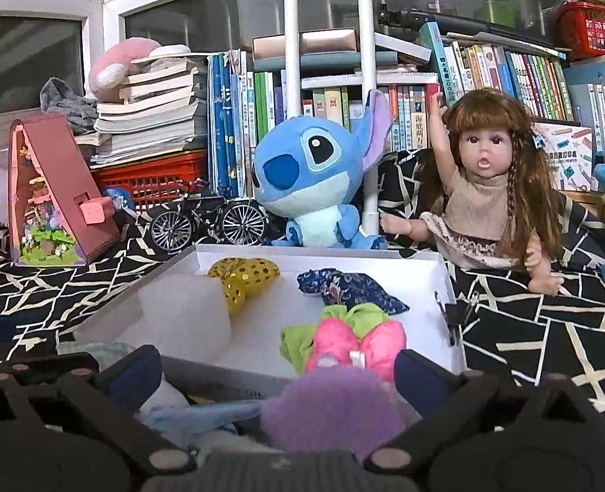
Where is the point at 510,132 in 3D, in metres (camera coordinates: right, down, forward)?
(0.245, -0.134, 0.385)

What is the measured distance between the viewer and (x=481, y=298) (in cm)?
36.7

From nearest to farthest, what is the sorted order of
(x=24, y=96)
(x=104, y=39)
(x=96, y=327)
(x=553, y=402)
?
(x=553, y=402)
(x=96, y=327)
(x=24, y=96)
(x=104, y=39)

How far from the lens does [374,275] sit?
0.419 metres

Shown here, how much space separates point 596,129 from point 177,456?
65.1 cm

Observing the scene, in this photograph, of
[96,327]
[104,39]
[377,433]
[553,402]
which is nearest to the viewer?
[553,402]

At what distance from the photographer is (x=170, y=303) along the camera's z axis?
28.2cm

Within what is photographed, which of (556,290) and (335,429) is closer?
(335,429)

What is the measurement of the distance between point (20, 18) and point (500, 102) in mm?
917

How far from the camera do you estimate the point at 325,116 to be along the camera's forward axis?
0.564 meters

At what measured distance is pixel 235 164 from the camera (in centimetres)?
58.4

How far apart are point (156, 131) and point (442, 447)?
600mm

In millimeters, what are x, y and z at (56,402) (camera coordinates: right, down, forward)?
(-61, 39, 74)

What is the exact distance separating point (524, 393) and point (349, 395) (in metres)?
0.118

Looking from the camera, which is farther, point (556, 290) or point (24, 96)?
point (24, 96)

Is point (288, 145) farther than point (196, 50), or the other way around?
point (196, 50)

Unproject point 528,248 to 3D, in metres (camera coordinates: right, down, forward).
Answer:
(0.265, 0.001, 0.390)

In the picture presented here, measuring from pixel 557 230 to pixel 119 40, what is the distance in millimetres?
988

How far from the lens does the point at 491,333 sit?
30.7 cm

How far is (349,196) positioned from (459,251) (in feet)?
0.497

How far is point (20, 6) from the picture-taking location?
519 millimetres

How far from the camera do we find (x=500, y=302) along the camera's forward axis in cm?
35.7

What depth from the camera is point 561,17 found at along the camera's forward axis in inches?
18.91
